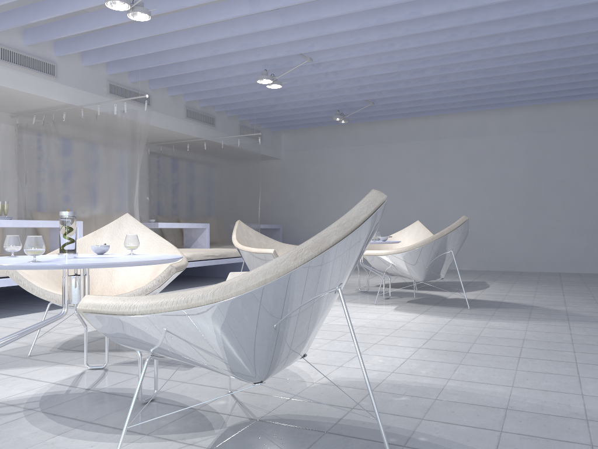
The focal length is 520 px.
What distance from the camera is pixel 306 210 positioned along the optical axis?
31.5 feet

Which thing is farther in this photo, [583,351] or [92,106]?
[92,106]

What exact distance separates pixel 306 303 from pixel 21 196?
5.46 m

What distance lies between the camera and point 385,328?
3.38 meters

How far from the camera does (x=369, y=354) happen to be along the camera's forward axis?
105 inches

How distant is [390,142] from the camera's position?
8.91 metres

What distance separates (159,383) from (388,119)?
7038 mm

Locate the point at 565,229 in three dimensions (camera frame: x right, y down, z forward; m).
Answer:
(3.97, 0.07, 7.73)

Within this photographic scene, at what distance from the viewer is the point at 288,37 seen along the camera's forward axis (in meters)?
4.94

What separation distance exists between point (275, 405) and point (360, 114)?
6.94 meters

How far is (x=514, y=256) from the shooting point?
803 cm

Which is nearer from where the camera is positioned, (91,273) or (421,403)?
(421,403)

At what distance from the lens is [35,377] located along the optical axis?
2270mm

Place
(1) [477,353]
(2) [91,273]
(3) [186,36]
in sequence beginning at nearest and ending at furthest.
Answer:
1. (1) [477,353]
2. (2) [91,273]
3. (3) [186,36]

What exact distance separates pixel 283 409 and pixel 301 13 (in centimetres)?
364

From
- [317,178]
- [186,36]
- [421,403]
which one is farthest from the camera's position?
[317,178]

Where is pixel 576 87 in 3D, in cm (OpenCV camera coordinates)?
(356, -176, 666)

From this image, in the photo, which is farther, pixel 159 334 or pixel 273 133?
pixel 273 133

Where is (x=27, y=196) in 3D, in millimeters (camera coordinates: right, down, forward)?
(-3025, -309, 5763)

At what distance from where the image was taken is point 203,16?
4524mm

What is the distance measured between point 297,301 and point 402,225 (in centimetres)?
764

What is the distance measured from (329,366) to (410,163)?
6.77 m

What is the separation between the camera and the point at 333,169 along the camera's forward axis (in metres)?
9.37
